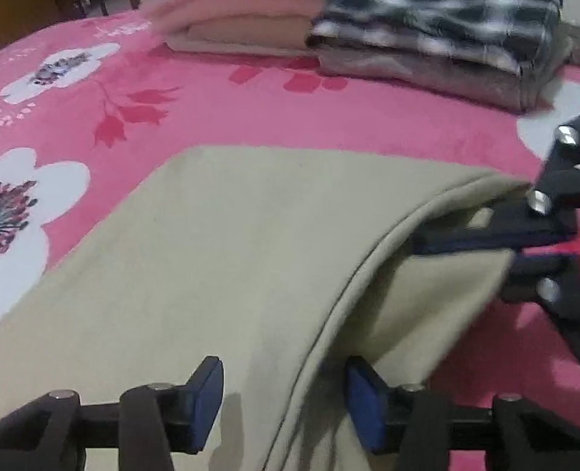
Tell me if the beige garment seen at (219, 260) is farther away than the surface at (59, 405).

yes

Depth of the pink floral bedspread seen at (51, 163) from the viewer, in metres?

0.411 metres

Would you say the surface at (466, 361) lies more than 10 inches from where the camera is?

no

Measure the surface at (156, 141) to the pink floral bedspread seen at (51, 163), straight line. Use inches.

4.7 inches

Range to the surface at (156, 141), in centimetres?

41.0 centimetres

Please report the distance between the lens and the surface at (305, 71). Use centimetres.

48.6 centimetres

